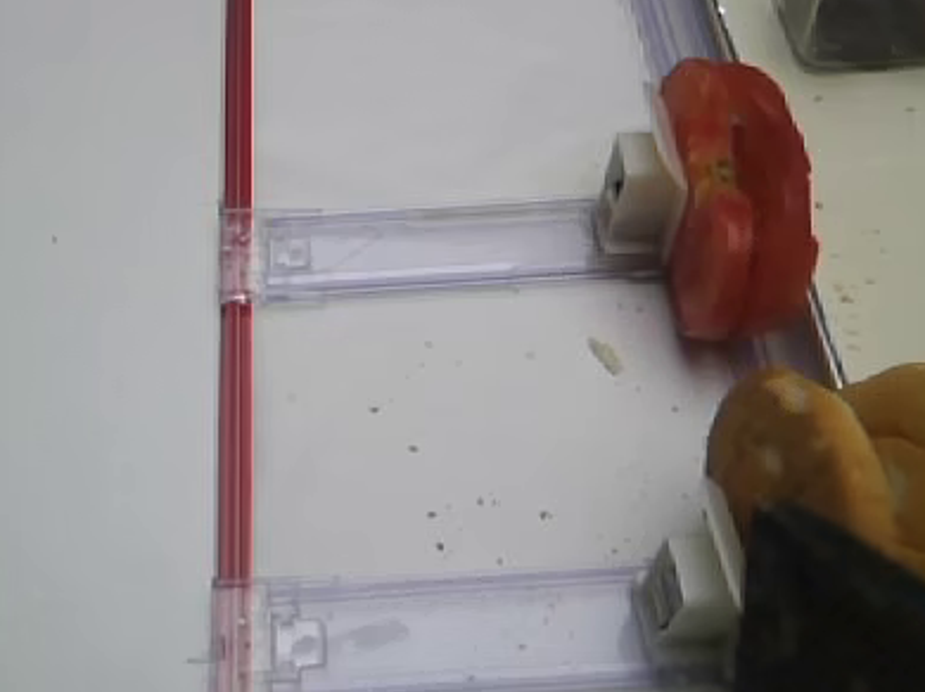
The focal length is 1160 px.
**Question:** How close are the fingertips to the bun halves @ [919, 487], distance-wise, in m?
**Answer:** 0.211 m.

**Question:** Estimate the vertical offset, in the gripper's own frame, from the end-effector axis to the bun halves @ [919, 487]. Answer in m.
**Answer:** Down by 0.069 m.

